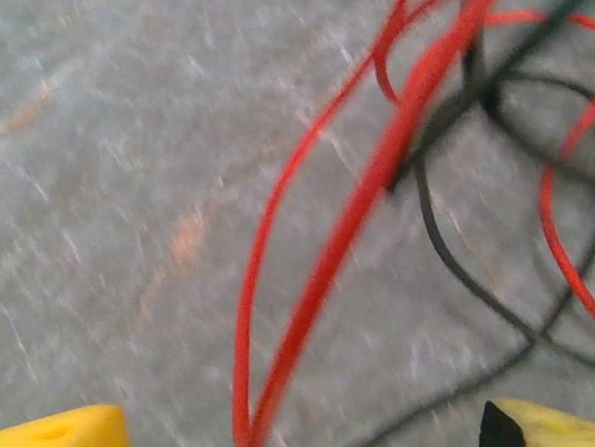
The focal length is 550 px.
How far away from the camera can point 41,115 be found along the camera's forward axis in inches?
8.92

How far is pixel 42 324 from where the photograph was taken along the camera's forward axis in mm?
181

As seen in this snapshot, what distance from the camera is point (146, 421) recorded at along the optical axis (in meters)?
0.161

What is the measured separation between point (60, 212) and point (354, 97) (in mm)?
117

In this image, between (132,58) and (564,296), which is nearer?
(564,296)

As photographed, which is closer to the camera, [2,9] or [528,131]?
[528,131]

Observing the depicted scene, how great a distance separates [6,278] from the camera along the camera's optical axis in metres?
0.192

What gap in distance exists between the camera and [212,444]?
0.510ft

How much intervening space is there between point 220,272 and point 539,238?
0.332 feet

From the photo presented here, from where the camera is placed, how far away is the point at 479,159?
0.186m

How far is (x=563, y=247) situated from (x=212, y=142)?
0.125 metres

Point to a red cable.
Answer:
(321,280)

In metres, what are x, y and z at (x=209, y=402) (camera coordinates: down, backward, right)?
(0.053, -0.161, -0.026)

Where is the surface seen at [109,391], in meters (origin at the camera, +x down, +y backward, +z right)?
(0.051, -0.167, -0.057)

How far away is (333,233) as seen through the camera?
0.594 ft

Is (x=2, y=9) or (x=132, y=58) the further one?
(x=2, y=9)

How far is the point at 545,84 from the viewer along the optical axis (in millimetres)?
197

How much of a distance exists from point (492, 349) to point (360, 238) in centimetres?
5.2
